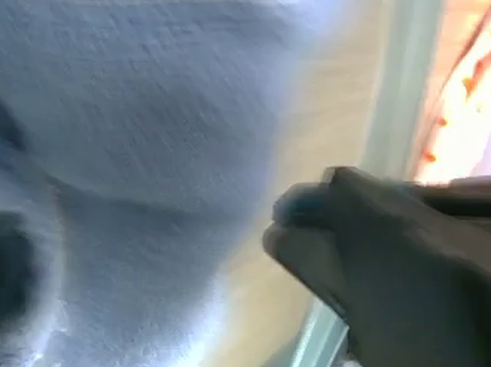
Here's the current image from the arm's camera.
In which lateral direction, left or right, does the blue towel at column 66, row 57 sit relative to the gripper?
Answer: Left
